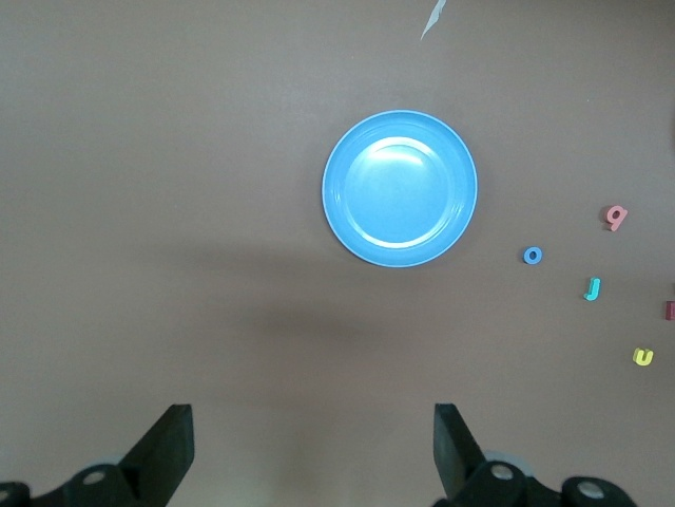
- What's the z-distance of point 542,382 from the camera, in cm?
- 60.4 cm
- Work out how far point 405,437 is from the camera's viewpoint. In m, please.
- 0.612 m
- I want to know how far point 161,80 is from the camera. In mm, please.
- 502 mm
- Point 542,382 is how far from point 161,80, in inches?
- 26.3 in
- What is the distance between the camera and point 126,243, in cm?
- 54.0 cm
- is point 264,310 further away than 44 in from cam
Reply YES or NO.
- NO
